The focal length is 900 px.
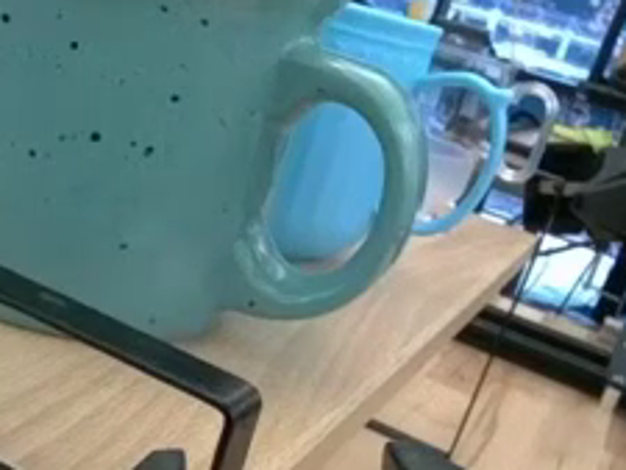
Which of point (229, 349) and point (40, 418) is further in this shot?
point (229, 349)

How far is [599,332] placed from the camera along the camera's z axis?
2.941 ft

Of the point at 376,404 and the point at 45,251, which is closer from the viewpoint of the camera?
the point at 45,251

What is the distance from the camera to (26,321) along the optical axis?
0.701 feet

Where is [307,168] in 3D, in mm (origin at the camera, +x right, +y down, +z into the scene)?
(-2, -19, 267)

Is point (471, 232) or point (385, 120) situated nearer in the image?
point (385, 120)

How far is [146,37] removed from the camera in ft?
0.64

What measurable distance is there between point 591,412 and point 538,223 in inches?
6.87

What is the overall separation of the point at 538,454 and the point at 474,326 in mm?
206

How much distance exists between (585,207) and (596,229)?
0.061 feet

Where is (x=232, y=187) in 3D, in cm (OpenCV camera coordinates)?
(-2.0, -1.1, 21.7)

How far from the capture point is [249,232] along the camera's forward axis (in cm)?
22.7

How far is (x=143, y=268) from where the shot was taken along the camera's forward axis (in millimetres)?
214

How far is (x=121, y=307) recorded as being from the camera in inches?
8.50

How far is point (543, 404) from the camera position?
70.3 centimetres

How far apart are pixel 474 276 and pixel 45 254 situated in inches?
8.76

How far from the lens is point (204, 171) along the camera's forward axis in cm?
21.1

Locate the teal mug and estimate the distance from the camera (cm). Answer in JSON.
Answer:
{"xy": [107, 98], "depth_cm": 19.8}
